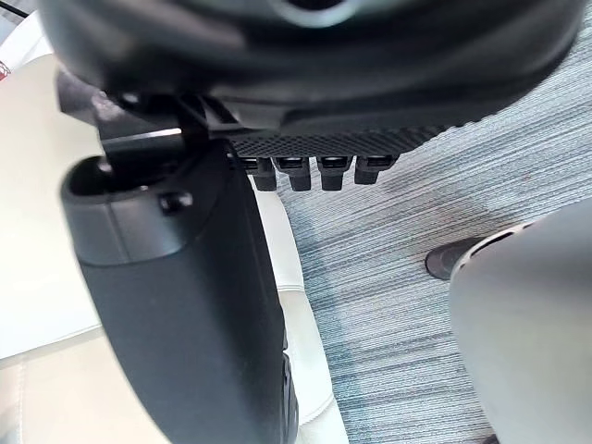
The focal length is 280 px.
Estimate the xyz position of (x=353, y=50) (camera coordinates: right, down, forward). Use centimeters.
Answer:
(0.8, -2.6, 4.2)

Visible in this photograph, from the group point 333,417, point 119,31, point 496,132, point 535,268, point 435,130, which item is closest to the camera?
point 119,31

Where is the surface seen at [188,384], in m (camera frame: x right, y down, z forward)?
(-0.022, 0.031, 0.054)

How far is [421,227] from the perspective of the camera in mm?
606

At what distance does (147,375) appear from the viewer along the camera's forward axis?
0.053 meters

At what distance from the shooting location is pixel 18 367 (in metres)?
0.388

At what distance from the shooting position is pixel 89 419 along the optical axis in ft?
1.069

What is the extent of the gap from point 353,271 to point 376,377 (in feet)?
0.744

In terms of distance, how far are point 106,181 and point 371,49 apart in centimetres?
5.2

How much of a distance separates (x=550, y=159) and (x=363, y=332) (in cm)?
50.6

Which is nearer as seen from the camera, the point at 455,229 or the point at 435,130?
the point at 435,130

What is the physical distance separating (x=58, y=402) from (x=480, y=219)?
74.3cm

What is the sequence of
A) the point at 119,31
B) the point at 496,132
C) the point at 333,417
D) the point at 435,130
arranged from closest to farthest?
1. the point at 119,31
2. the point at 435,130
3. the point at 333,417
4. the point at 496,132

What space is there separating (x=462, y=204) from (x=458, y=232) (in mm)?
58

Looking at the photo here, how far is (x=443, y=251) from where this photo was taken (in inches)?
21.27

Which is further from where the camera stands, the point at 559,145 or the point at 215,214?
the point at 559,145

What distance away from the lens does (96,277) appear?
0.149 feet

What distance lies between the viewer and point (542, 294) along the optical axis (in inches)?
6.00

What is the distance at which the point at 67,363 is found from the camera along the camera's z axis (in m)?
0.354

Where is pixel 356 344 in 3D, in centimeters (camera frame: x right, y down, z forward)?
(11.7, 26.2, 62.1)

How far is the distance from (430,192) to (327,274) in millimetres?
292

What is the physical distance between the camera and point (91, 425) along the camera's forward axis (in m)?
0.323
